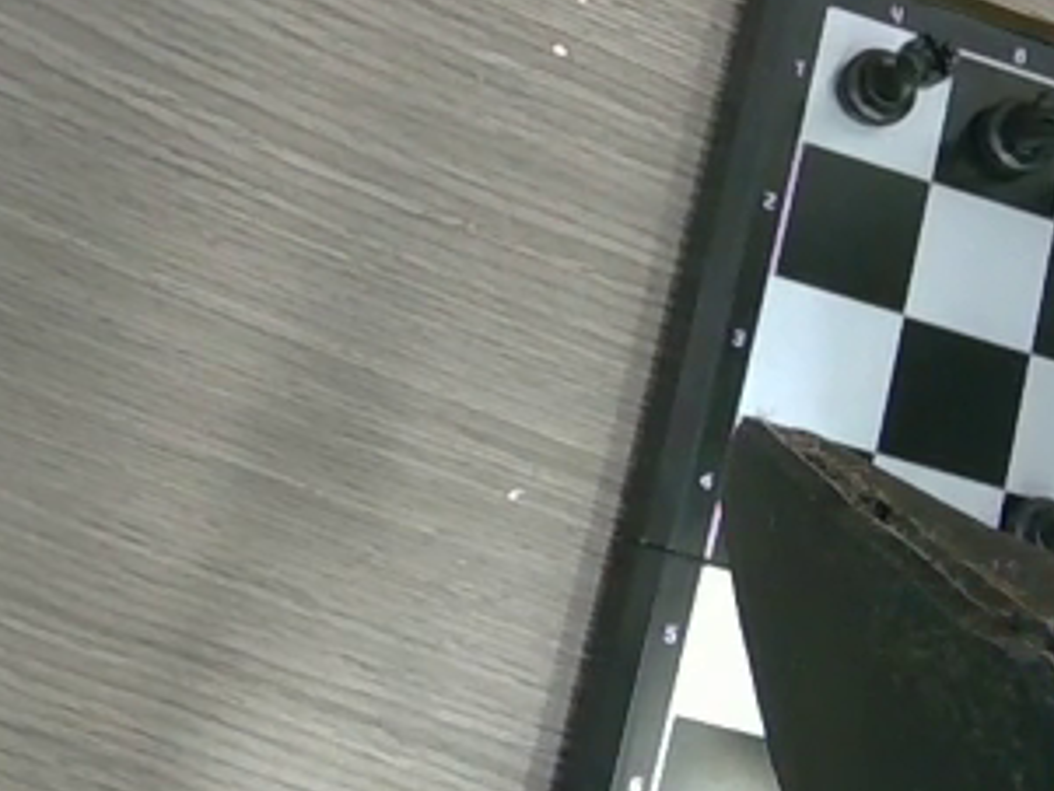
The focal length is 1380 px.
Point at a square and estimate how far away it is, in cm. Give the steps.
Position in the image: (957, 386)
Edge pixels: (938, 472), (966, 338)
Size in pixels = sqrt((966 - 938)**2 + (472 - 338)**2) = 137 px
True size ~ 3.0 cm
Distance from the camera = focal length * true size / size in pixels = 1380 * 3.0 / 137 = 30.2 cm
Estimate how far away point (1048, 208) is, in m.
0.310
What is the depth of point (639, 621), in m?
0.286
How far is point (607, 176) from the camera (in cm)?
31.1
